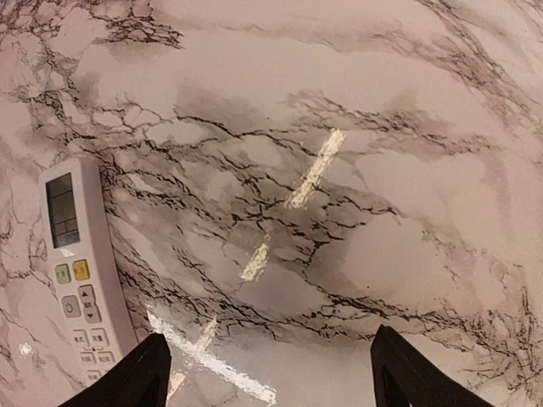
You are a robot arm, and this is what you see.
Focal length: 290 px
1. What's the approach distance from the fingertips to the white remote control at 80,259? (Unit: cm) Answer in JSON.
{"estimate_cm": 4.0}
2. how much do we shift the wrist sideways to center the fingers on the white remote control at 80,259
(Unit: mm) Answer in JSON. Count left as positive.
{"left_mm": 96}
